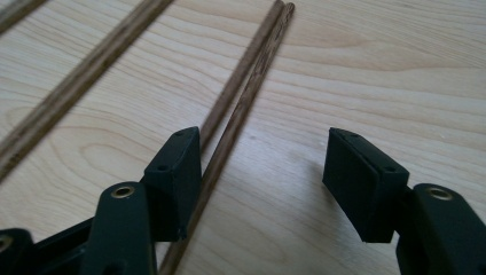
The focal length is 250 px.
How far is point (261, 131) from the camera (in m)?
0.122
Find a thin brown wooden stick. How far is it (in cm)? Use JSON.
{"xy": [25, 135], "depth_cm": 12.4}
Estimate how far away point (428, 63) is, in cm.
14.1
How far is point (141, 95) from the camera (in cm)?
13.5
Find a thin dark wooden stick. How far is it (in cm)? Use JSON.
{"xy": [17, 12], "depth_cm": 16.7}
